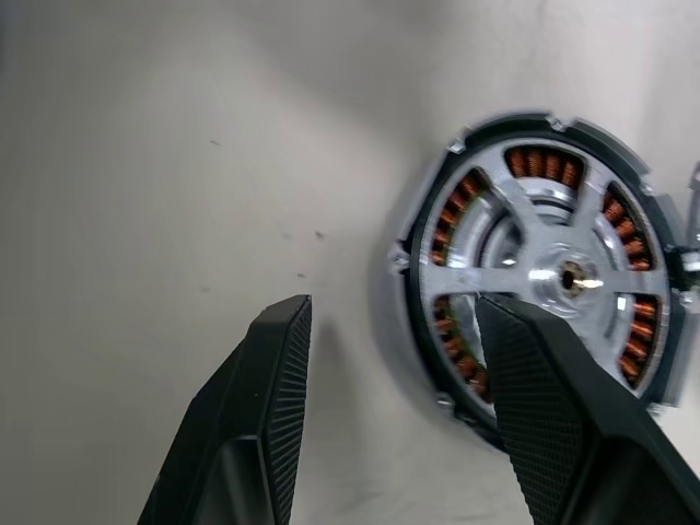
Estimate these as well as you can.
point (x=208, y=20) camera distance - 12.4 cm
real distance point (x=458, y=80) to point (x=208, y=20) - 8.2 cm
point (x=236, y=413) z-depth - 6.2 cm
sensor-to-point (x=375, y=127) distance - 13.5 cm
